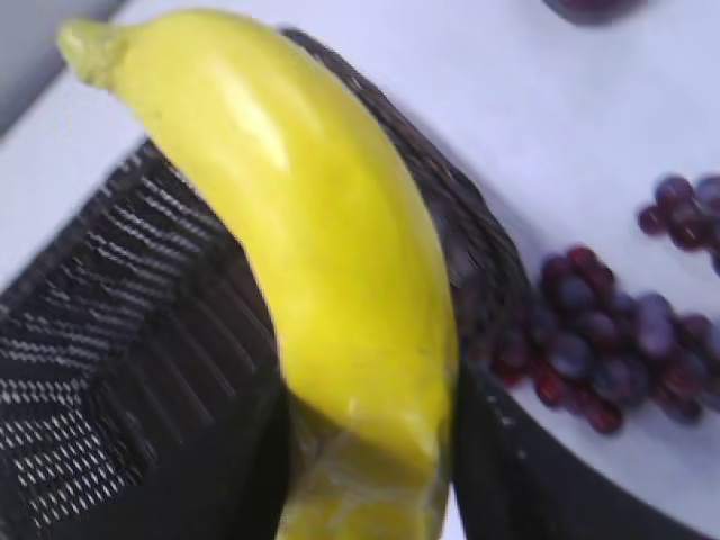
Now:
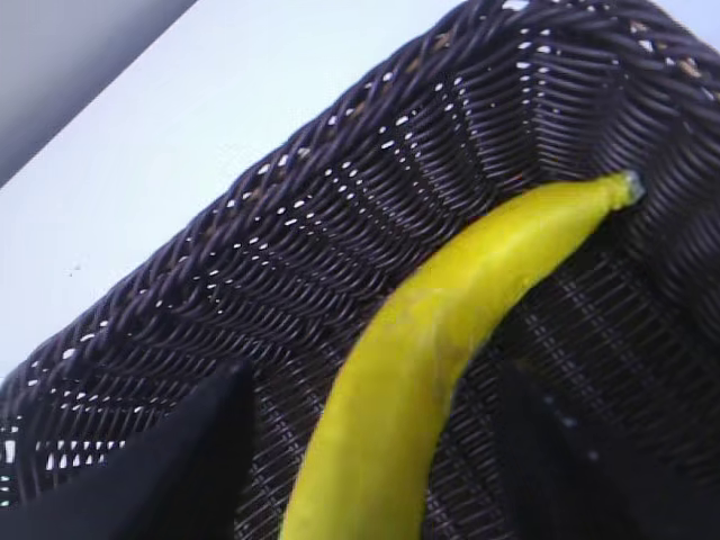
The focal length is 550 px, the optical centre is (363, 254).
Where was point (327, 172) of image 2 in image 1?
hidden
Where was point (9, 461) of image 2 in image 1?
out of view
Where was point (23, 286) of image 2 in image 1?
out of view
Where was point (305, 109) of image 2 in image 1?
hidden
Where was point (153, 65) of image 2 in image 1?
[65, 100]
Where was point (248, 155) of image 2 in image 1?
hidden
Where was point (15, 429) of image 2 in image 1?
out of view
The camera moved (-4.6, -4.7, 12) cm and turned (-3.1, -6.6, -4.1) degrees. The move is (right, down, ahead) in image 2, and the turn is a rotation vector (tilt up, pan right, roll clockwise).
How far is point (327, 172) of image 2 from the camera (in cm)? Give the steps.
In image 1: hidden, so can't triangulate
Depth ≈ 21.9 cm
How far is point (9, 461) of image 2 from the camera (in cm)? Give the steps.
In image 1: out of view, so can't triangulate
Depth ≈ 24.9 cm
